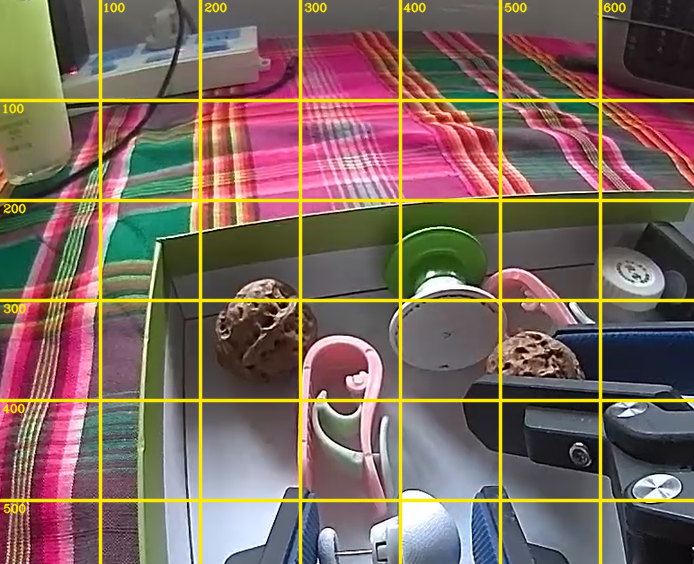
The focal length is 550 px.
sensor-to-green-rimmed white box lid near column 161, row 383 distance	0.136 metres.
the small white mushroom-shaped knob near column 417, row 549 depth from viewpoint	0.101 metres.
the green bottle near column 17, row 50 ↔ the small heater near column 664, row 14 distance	0.434 metres.
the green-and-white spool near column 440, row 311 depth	0.151 metres.
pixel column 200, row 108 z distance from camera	0.337 metres.
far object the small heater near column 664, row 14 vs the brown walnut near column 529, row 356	The small heater.
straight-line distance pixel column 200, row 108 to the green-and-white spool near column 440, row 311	0.252 metres.
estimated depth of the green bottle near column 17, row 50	0.239 metres.
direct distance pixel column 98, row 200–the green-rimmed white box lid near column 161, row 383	0.157 metres.
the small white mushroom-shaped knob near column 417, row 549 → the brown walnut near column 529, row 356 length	0.057 metres.
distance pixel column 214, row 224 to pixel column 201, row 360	0.077 metres.
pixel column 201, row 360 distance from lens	0.172 metres.
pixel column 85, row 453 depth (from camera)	0.147 metres.
